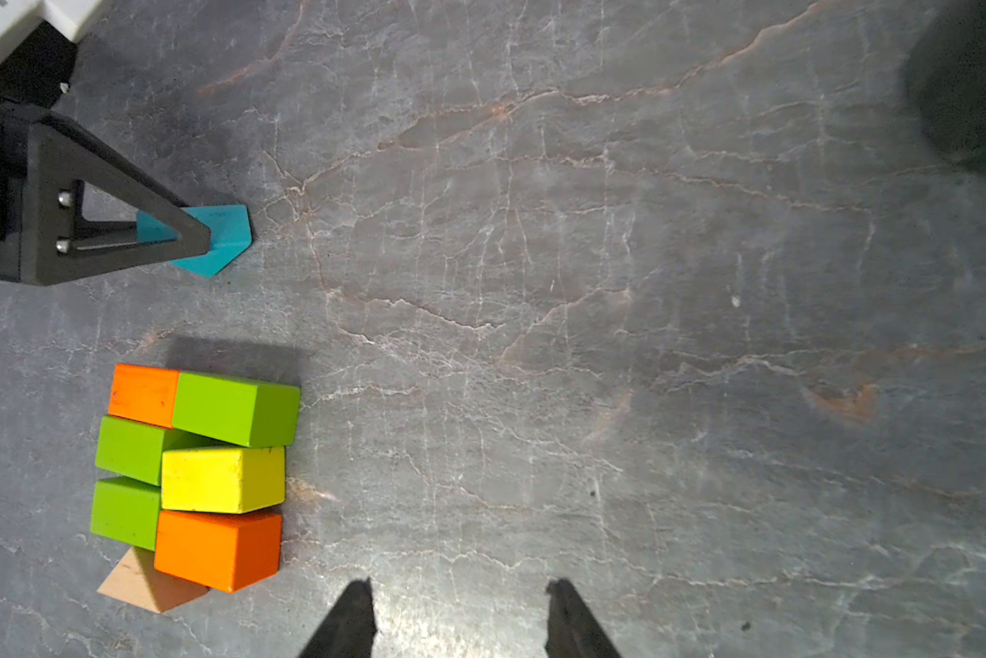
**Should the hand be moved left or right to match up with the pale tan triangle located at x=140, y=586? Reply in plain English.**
I'd say left.

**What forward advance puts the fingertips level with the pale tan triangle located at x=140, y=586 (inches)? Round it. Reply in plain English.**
4 inches ahead.

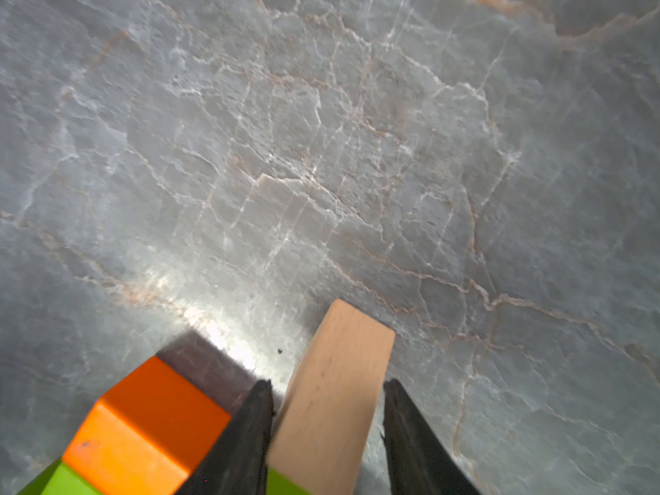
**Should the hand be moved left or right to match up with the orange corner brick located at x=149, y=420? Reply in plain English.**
I'd say left.

